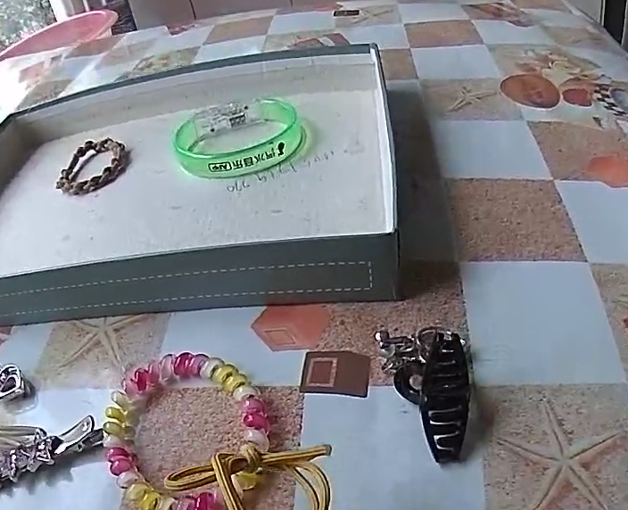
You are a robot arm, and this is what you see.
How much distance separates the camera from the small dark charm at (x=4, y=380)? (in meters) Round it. 0.22 meters.
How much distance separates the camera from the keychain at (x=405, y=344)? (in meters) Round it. 0.20 meters.
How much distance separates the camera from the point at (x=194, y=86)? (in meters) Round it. 0.38 meters.
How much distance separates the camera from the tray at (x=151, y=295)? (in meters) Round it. 0.23 meters.
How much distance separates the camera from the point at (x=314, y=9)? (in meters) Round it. 0.55 meters.
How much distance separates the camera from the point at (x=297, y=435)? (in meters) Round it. 0.19 meters.
